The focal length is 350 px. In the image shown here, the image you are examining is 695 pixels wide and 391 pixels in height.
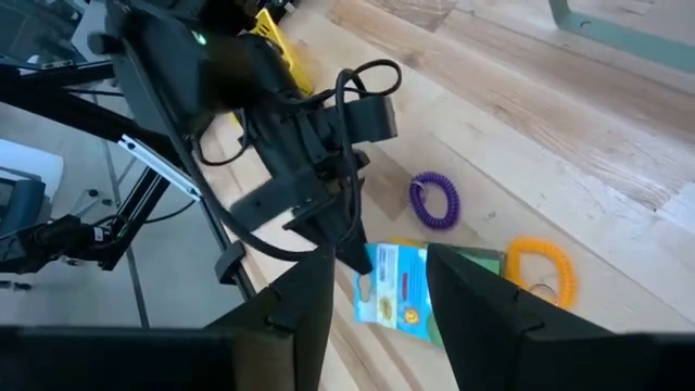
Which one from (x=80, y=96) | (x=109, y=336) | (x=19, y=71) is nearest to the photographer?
(x=109, y=336)

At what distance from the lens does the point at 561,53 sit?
0.297 metres

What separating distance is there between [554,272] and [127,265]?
9.192 ft

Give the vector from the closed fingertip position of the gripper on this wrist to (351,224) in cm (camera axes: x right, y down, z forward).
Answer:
(-0.8, 0.3, 16.6)

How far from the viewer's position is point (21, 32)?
2.643 metres

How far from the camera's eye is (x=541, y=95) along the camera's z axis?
0.977 ft

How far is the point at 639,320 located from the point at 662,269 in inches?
1.42

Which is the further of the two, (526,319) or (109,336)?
(526,319)

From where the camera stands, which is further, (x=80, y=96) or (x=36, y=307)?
(x=36, y=307)

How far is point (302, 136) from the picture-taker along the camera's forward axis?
261mm

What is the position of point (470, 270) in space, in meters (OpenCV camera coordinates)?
(0.029, 0.018, 0.084)

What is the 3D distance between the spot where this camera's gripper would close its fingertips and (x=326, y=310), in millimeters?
29

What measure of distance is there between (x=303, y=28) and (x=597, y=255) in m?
0.476

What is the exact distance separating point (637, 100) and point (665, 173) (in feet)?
0.192

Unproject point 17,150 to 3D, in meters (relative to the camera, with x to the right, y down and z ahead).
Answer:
(-3.025, -0.429, 3.203)

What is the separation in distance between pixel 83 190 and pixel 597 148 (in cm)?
400.3

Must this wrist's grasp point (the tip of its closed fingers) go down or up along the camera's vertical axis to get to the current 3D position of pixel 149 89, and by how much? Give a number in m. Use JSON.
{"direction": "up", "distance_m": 0.080}

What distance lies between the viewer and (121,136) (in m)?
0.548

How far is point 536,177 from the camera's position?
282 mm

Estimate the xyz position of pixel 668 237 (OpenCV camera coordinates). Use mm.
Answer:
(207, 26, 226)

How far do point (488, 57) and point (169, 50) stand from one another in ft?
0.914

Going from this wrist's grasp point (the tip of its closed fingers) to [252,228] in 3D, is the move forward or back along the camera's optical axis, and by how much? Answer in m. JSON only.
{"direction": "forward", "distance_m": 0.105}

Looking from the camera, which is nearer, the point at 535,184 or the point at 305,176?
the point at 305,176

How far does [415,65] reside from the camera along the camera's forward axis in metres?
0.387

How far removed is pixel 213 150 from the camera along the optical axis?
1.924 feet

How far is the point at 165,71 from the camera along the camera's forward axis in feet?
0.653

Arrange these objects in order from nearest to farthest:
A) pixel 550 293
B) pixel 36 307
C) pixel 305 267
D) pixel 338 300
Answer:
1. pixel 305 267
2. pixel 550 293
3. pixel 338 300
4. pixel 36 307
